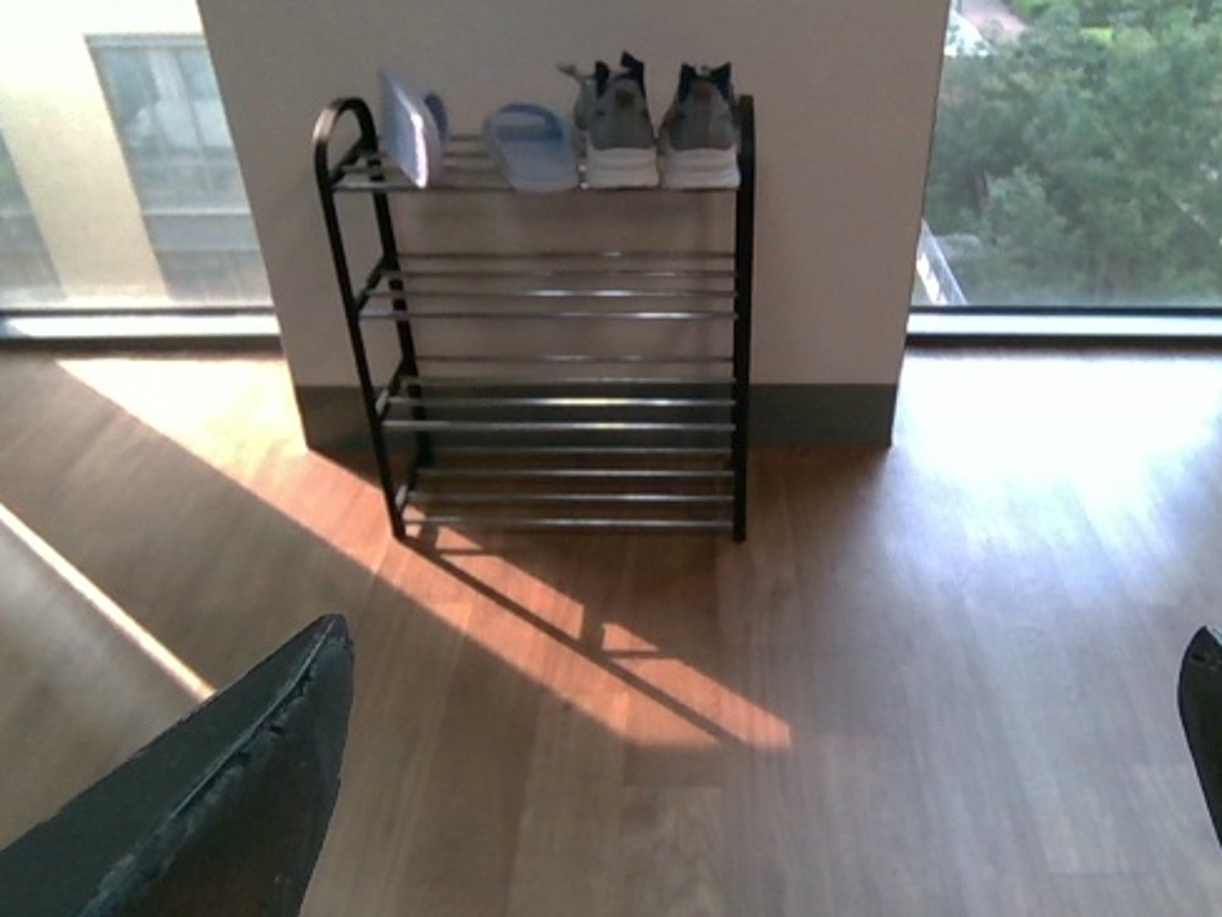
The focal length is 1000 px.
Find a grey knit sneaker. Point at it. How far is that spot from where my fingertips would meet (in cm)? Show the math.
Where the fingertips would meet: at (764, 652), depth ≈ 10.0 cm
Grey knit sneaker: at (699, 139), depth ≈ 111.9 cm
Ahead = object depth - fingertip depth = 111.9 - 10.0 = 101.9 cm
Right of the fingertips ≈ 0.7 cm
Down from the fingertips ≈ -34.7 cm
Total distance = sqrt(ahead^2 + right^2 + down^2) = sqrt(101.9^2 + 0.7^2 + (-34.7)^2) = 107.6 cm
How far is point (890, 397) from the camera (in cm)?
146.2
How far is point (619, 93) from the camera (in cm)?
111.0
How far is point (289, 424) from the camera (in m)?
1.571
